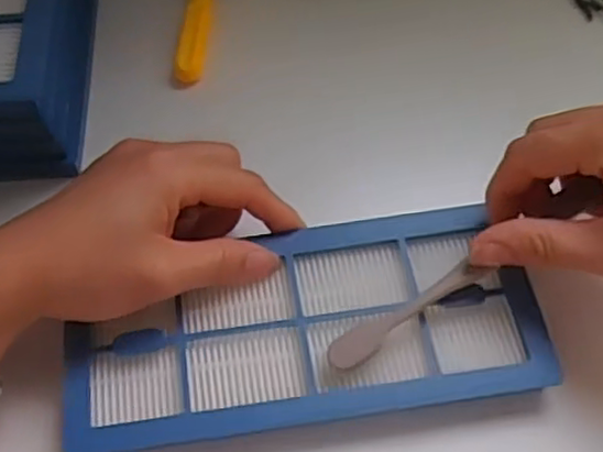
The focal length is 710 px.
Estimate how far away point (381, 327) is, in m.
0.30
